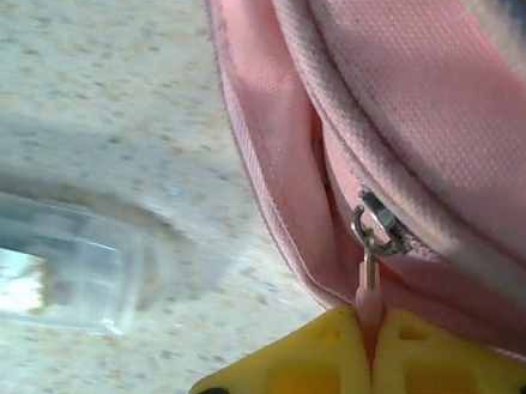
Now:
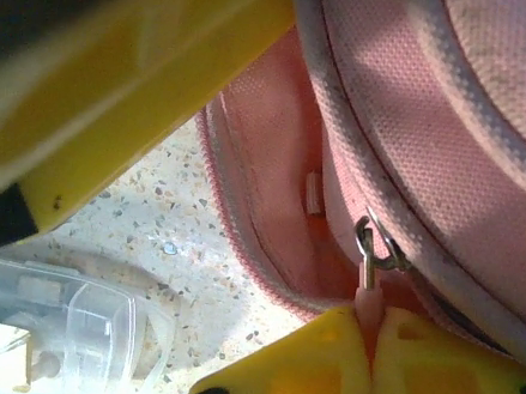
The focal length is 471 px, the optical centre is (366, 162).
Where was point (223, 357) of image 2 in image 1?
[220, 291]
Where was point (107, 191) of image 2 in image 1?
[116, 136]
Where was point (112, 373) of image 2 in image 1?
[118, 304]
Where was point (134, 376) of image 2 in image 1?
[138, 308]
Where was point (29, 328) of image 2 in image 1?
[44, 257]
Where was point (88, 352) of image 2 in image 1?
[96, 282]
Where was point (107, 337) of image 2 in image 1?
[114, 269]
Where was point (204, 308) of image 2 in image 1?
[203, 246]
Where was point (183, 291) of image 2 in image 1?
[185, 230]
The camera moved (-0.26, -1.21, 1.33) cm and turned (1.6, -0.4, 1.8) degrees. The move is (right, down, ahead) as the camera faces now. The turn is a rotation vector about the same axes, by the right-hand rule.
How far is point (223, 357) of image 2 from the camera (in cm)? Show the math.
Same point in image 1: (220, 291)
Lens distortion: small
Without the rotation = (220, 291) rotated by (-1.6, 0.4, -1.8) degrees = (227, 309)
Parallax in y = 309 - 357 = -48 px
Pixels from centre = 309 - 162 = 147 px
Depth = (focal length · move down - pixels from centre · move ahead) / parallax = (471 · (-1.21) - 147 · 1.33) / (-48) = (-569.91 - 195.51) / (-48) = -765.42 / (-48) = 15.9 cm
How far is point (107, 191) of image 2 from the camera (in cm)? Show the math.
Same point in image 1: (116, 136)
Lens distortion: small
Without the rotation = (116, 136) rotated by (-1.6, 0.4, -1.8) degrees = (120, 157)
Parallax in y = 157 - 191 = -34 px
Pixels from centre = 157 - 162 = -5 px
Depth = (focal length · move down - pixels from centre · move ahead) / parallax = (471 · (-1.21) - (-5) · 1.33) / (-34) = (-569.91 - (-6.65)) / (-34) = -563.26 / (-34) = 16.6 cm
